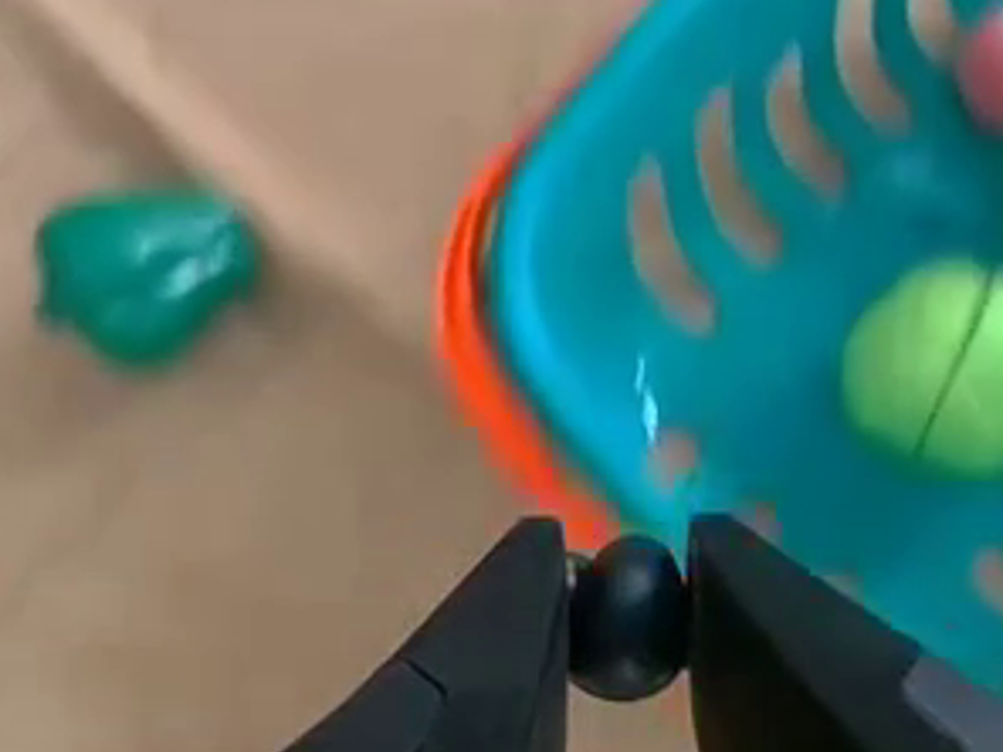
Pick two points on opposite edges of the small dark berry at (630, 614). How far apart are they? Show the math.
Real span ≈ 1.5 cm
Endpoints: (630, 536), (630, 699)
Span in pixels = 699 - 536 = 163 px
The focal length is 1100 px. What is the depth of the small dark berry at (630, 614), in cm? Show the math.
Depth = focal length × real span / span in pixels = 1100 × 1.5 / 163 = 10.1 cm
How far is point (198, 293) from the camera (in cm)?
29.5
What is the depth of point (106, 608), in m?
0.300
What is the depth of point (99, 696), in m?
0.294
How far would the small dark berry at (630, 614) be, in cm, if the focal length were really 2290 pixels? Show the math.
Depth = focal length × real span / span in pixels = 2290 × 1.5 / 163 = 21.1 cm
